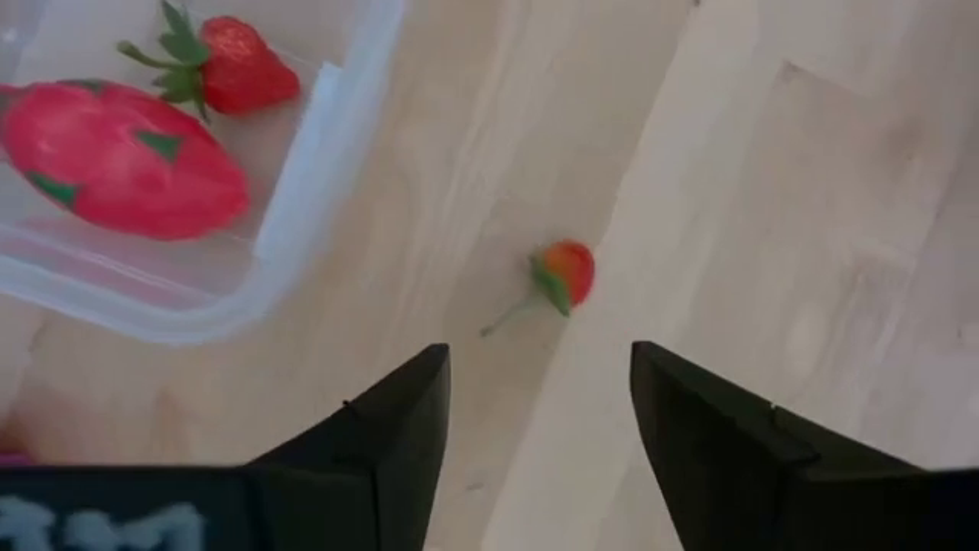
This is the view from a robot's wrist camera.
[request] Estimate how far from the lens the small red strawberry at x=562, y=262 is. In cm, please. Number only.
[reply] 19.5
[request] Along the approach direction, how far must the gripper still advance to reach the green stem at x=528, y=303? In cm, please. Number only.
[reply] 9.3
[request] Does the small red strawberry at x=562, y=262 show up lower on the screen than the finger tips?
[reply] No
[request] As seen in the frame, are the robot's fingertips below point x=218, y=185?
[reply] Yes
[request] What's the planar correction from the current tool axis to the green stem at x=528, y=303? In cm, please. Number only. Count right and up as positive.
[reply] 0.5, -2.6
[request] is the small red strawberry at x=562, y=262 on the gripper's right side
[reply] Yes
